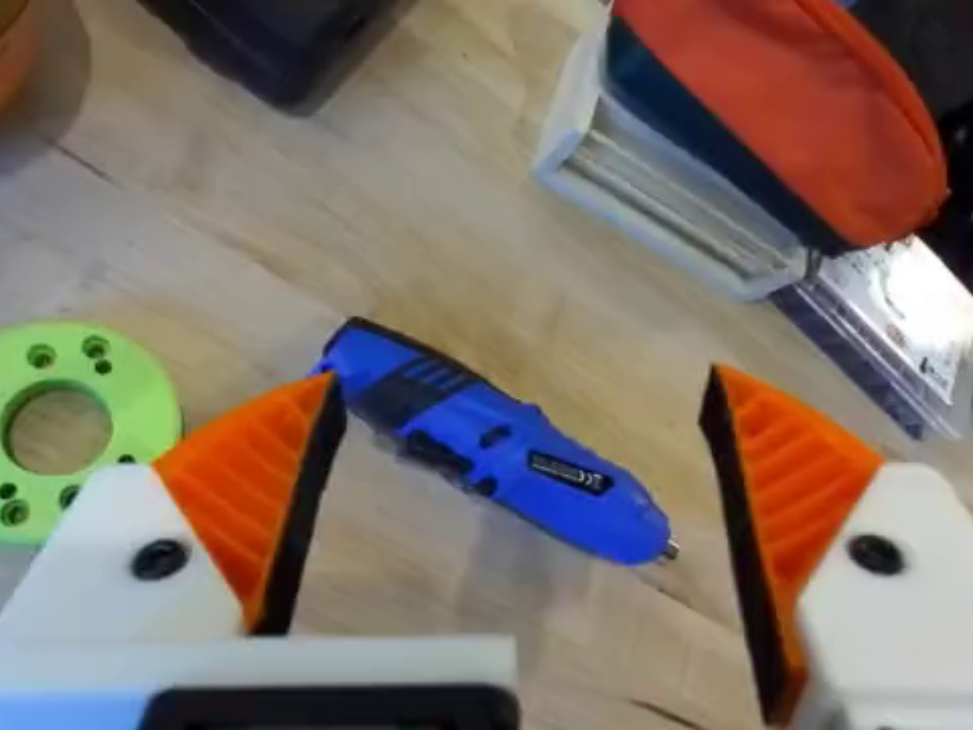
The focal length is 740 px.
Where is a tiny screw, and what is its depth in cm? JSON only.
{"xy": [161, 558], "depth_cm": 12.0}
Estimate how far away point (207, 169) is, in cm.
36.2
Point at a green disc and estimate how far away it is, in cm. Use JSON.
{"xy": [35, 357], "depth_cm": 29.4}
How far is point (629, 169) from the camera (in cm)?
44.3
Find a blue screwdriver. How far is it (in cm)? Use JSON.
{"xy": [471, 432], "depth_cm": 34.9}
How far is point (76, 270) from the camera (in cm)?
32.2
